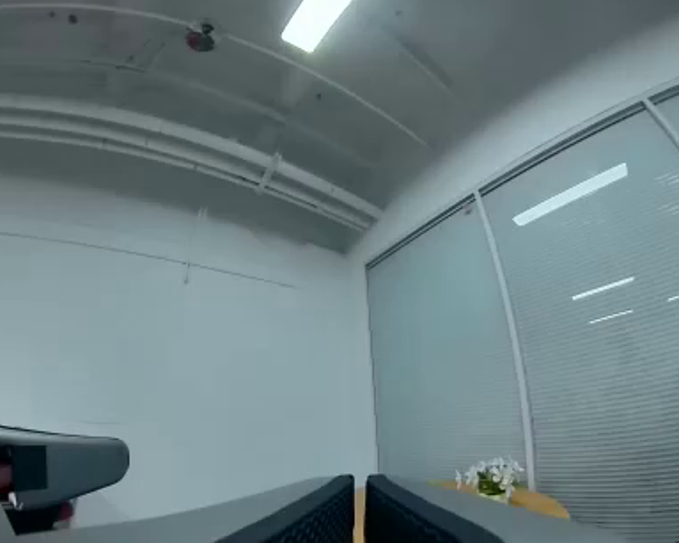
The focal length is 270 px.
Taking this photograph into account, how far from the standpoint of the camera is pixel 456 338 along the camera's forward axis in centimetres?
138.6

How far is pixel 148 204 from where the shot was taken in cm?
176.7

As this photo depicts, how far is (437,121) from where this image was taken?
6.810ft

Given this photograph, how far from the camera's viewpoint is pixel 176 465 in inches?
41.94

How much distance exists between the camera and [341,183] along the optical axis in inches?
108.48

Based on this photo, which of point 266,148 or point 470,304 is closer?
point 470,304

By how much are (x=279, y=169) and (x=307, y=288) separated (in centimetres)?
89.2

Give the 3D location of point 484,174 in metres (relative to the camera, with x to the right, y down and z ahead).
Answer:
(0.873, -0.636, 1.541)

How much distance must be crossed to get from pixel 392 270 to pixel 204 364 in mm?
1428

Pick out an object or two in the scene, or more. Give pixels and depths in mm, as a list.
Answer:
- flowers [493,480]: 606 mm

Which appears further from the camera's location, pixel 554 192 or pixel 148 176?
pixel 148 176

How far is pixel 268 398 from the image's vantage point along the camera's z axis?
152.8 centimetres

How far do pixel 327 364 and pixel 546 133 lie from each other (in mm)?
2046

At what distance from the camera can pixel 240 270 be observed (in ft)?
6.235

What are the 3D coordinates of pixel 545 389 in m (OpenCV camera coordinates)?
(0.916, 0.482, 0.906)

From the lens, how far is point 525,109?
55.53 inches

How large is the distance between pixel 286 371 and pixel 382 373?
66.9 centimetres

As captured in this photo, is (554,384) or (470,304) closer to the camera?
(554,384)
